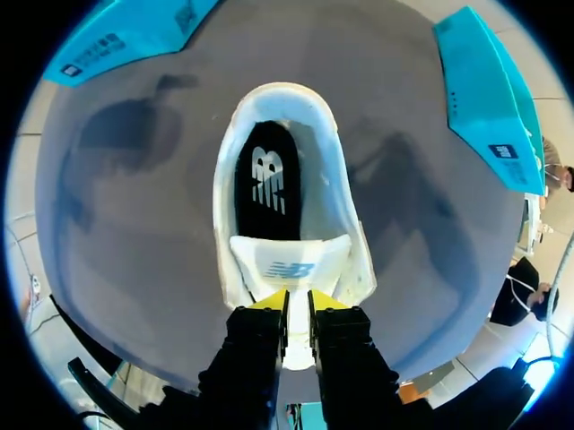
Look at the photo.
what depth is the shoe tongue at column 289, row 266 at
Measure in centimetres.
The camera is 10.4 cm from the shoe tongue at column 289, row 266.
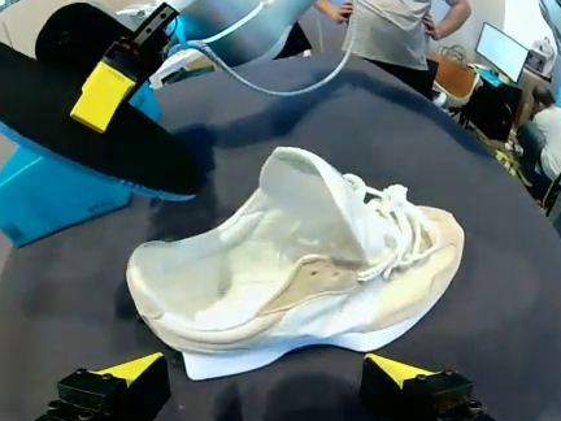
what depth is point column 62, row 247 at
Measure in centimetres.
The camera is 33.8 cm from point column 62, row 247.
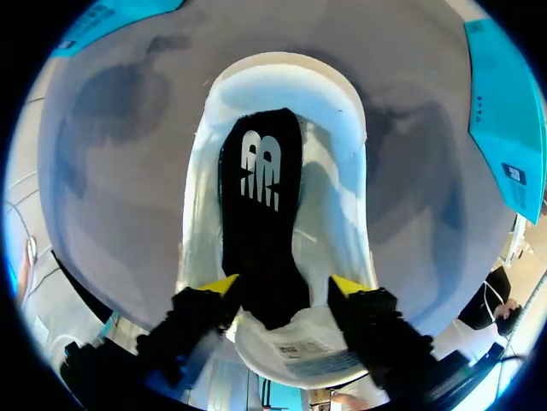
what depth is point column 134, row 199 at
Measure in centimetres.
The camera is 15.9 cm from point column 134, row 199.
